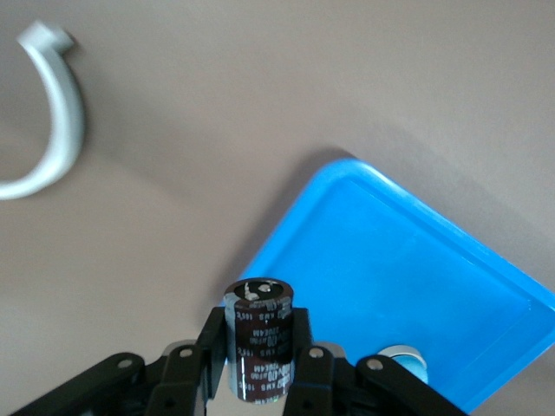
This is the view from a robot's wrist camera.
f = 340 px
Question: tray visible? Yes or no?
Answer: yes

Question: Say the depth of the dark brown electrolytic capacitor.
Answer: It's roughly 13.9 cm from the lens.

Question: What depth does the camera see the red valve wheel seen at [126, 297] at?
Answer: I can't answer that: there isn't a red valve wheel in the photo.

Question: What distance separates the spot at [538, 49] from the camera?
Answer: That's 28.9 cm.

